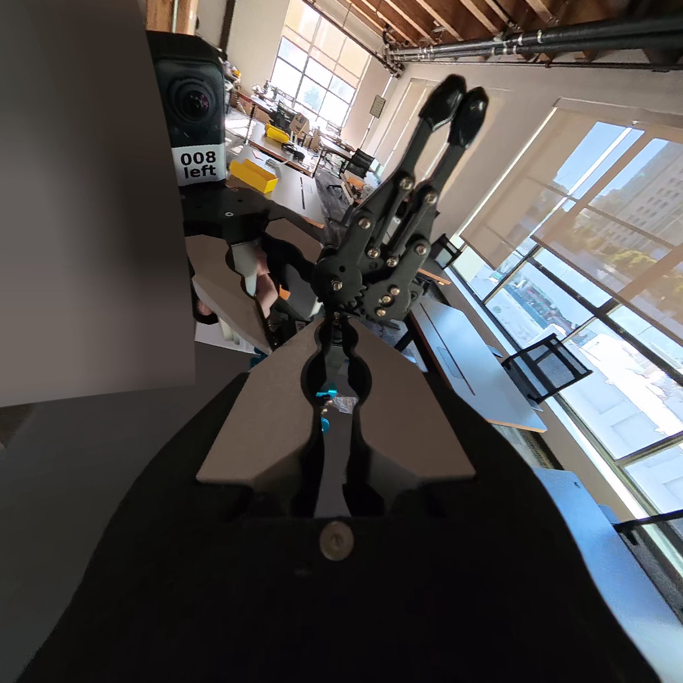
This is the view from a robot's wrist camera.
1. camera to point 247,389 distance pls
Roughly 0.09 metres.
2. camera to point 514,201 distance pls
Roughly 4.11 metres.
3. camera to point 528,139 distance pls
Roughly 3.97 metres.
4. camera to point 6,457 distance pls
Roughly 0.32 metres.
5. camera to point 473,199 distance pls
Roughly 4.63 metres.
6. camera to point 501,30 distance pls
Roughly 3.95 metres.
